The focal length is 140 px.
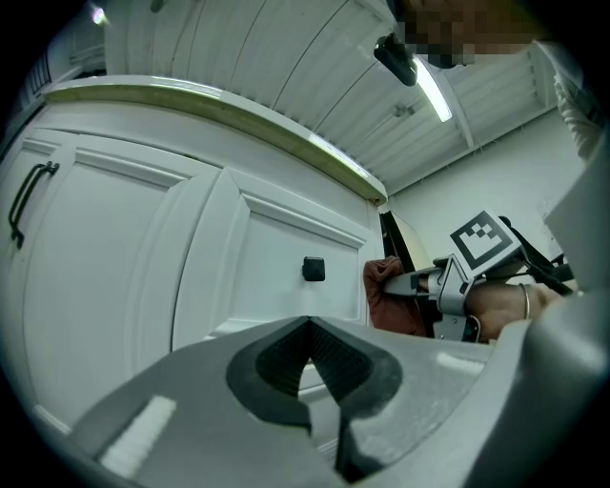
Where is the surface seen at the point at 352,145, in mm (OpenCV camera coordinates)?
(772, -1698, 2087)

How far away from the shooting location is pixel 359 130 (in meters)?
1.803

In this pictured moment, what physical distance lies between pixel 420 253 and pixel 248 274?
2464 millimetres

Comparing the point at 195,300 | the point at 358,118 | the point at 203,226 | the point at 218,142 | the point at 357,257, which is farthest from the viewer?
the point at 358,118

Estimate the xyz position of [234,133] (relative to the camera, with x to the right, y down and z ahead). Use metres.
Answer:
(-0.118, -0.183, 0.186)

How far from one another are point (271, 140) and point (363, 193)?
0.769ft

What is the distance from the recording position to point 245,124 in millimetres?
186

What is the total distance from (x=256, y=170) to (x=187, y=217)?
0.118 m

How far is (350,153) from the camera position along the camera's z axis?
225.6 cm

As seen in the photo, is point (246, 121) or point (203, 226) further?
point (246, 121)

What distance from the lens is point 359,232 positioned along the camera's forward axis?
0.267 meters

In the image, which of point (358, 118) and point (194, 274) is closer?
point (194, 274)

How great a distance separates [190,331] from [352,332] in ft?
0.462

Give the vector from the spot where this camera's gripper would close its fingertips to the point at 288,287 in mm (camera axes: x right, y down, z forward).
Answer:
(-31, -1, 63)

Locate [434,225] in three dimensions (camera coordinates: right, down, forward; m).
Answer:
(2.208, -0.344, 1.995)

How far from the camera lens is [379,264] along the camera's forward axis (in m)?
0.217

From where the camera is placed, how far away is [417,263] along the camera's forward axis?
1.581m

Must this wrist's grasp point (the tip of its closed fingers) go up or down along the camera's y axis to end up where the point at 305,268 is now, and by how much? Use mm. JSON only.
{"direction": "up", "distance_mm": 25}

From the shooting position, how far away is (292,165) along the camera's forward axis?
234mm

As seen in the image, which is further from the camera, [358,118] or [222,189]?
[358,118]

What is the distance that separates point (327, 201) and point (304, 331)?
216 millimetres

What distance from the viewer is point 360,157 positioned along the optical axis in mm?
2281

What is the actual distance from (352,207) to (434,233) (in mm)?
2685

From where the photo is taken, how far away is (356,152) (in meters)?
2.191

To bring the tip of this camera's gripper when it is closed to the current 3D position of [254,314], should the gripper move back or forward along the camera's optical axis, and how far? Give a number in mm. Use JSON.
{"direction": "forward", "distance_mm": 33}

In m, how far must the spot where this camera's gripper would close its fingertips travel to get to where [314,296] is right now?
0.080

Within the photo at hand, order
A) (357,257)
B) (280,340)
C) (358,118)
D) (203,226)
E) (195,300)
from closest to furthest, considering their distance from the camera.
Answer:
(280,340) → (195,300) → (203,226) → (357,257) → (358,118)
